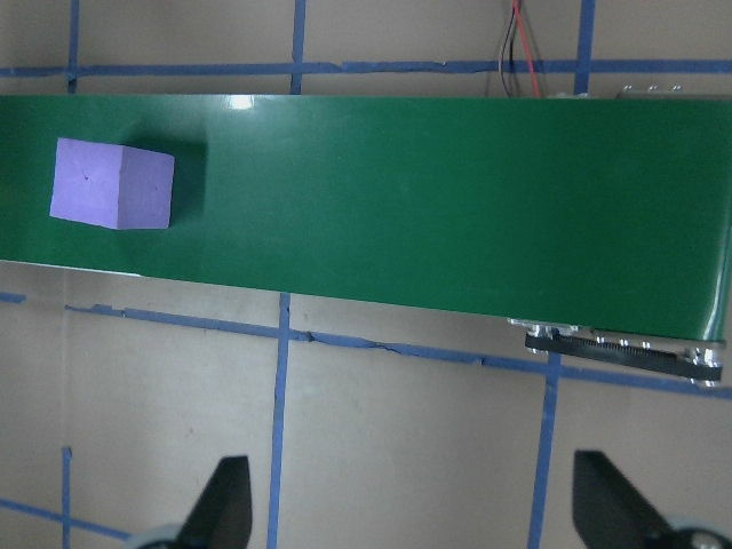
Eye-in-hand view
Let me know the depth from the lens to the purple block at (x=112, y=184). 15.1 inches.
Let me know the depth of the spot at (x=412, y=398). 18.5 inches.
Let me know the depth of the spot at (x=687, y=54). 15.5 inches.
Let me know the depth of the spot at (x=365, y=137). 15.1 inches.
